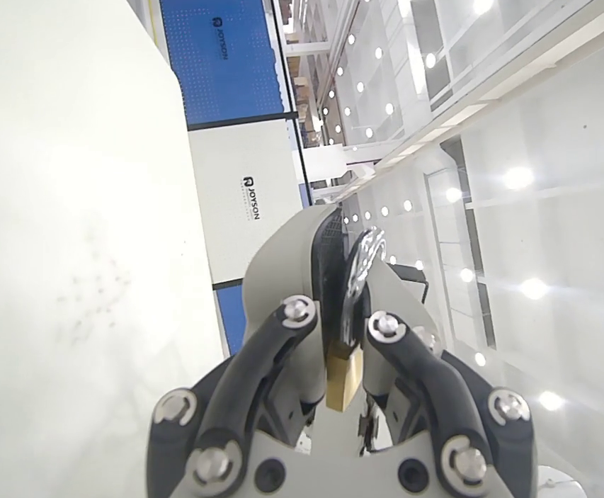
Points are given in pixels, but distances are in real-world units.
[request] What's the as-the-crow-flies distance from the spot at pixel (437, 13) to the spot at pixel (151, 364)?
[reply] 6.00 m
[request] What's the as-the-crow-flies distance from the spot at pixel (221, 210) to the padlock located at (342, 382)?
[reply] 3.06 m
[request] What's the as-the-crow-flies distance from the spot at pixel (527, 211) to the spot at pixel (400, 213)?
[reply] 2.70 m
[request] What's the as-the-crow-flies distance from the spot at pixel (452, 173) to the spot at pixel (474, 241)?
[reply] 1.28 m
